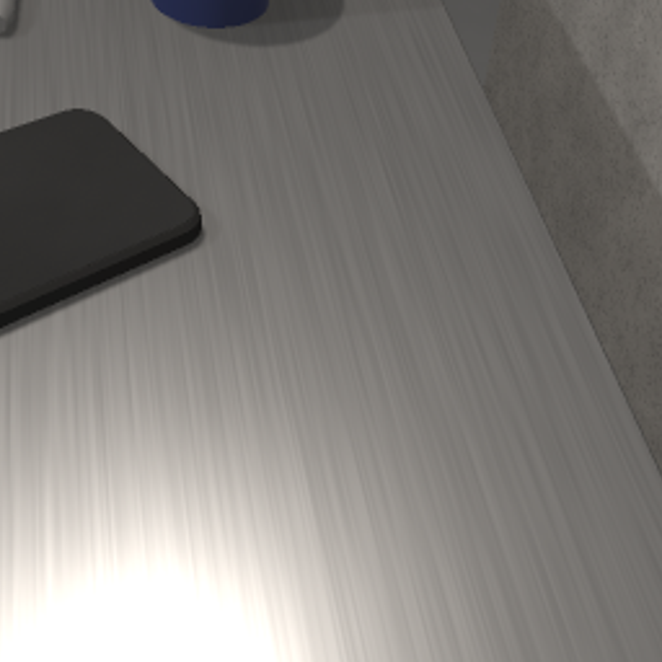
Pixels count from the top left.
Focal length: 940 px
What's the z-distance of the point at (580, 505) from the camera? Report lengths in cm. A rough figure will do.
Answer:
24 centimeters from the camera.
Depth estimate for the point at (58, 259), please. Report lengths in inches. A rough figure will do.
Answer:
About 11 inches.
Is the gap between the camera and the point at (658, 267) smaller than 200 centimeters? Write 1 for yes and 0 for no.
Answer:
1
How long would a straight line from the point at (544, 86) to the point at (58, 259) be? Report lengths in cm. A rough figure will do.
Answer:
About 94 centimeters.
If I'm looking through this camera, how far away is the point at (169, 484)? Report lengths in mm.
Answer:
About 240 millimeters from the camera.
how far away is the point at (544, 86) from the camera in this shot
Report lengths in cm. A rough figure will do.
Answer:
Roughly 112 centimeters.
